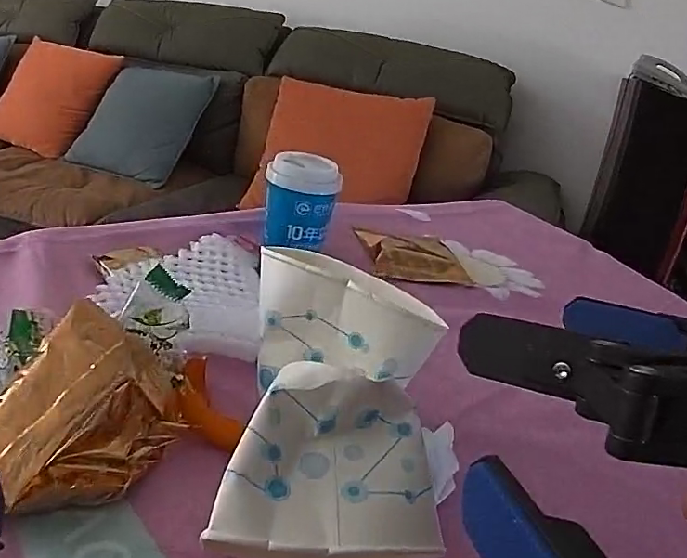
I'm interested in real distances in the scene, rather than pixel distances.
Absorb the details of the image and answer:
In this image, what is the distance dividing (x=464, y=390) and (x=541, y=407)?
53mm

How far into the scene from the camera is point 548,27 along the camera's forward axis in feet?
5.079

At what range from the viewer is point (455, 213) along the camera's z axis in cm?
65.0

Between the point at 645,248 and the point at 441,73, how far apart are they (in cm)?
74.6

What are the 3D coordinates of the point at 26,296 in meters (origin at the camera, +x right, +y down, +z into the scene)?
(-0.190, 0.010, 0.306)

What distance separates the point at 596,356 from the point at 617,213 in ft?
4.850

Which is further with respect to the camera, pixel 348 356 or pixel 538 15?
pixel 538 15

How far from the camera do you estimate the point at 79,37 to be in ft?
5.970

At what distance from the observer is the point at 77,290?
0.326m

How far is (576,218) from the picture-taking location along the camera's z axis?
171.5 centimetres

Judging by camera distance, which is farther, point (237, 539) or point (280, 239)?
point (280, 239)

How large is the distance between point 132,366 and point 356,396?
0.092m

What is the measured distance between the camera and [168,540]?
0.192m

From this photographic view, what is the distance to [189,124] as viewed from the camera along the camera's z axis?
1545 millimetres

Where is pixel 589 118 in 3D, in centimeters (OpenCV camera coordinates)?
(77.4, -48.9, 160.1)

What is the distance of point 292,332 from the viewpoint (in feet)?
0.854

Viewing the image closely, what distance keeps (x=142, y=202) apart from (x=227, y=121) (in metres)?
0.425

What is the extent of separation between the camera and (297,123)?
143.6cm

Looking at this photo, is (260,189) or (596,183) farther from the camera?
(596,183)

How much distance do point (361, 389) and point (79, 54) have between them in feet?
6.006

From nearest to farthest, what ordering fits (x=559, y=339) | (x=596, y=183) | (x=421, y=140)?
(x=559, y=339), (x=421, y=140), (x=596, y=183)

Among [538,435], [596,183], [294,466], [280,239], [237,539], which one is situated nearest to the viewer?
[237,539]

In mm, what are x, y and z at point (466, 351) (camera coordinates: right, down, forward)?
(38, 21, 170)
